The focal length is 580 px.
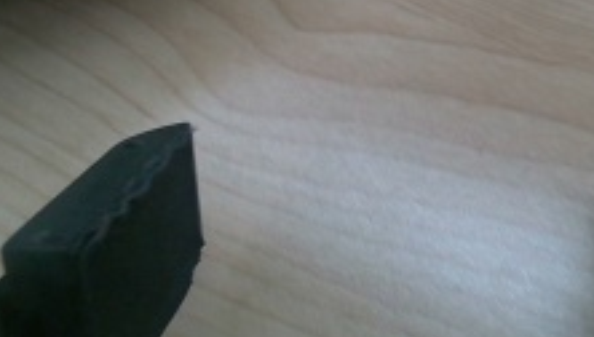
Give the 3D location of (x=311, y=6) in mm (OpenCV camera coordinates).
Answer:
(4, -39, 137)

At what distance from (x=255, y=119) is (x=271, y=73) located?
1.2cm

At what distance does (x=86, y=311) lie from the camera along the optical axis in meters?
0.066

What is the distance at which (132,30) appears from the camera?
142mm

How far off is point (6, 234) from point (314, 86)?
0.069m

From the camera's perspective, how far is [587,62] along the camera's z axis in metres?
0.119

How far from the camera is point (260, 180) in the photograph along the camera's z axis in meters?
0.122

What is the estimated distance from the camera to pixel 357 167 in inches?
4.68

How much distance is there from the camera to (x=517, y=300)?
103 mm

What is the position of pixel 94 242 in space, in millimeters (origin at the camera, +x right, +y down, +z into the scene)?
(-21, 8, 67)

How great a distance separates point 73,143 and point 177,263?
5.9 cm

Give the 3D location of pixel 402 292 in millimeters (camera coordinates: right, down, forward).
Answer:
(20, 23, 108)

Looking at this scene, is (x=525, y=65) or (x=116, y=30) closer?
(x=525, y=65)

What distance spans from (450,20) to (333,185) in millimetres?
48

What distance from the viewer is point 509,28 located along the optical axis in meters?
0.125

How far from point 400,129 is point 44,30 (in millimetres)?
90

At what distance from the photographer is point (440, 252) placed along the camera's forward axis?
0.359 feet

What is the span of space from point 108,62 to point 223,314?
0.215 feet

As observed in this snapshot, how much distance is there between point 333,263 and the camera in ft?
0.369

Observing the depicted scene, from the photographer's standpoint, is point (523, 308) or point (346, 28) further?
point (346, 28)
